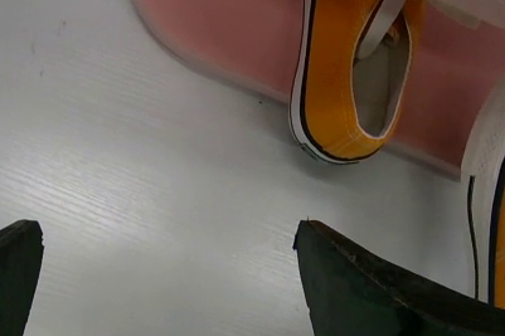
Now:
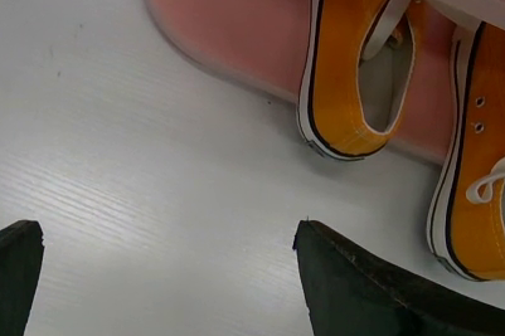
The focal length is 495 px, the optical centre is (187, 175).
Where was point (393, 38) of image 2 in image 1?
[389, 36]
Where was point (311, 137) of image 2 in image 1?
[303, 140]
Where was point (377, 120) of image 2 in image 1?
[372, 123]
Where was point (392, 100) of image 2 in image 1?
[387, 101]
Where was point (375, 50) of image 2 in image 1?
[371, 49]
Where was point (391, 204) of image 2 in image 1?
[386, 207]
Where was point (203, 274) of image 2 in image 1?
[192, 282]
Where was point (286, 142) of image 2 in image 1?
[278, 144]
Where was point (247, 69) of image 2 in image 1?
[237, 69]
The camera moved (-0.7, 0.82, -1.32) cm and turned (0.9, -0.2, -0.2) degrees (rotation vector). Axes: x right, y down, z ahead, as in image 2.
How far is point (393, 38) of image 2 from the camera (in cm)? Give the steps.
In image 1: (389, 36)
Lens distortion: small
Corrected for the turn = (389, 36) rotated by (-0.9, 0.2, 0.2) degrees = (391, 45)
Shift in y = 45 − 38 = 7 px, too small to triangulate
Estimated depth ≈ 32.2 cm
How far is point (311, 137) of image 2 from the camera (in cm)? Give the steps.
In image 1: (303, 140)
Lens distortion: small
Corrected for the turn = (303, 140) rotated by (-0.9, 0.2, 0.2) degrees = (305, 148)
Shift in y = 148 − 137 = 11 px
Pixels from centre = 148 − 175 = -27 px
Depth = (focal length × move down − pixels from centre × move ahead) ÷ shift = (495 × 0.82 − (-27) × (-1.32)) ÷ 11 = (405.9 − 35.64) ÷ 11 = 370.26 ÷ 11 = 33.7 cm
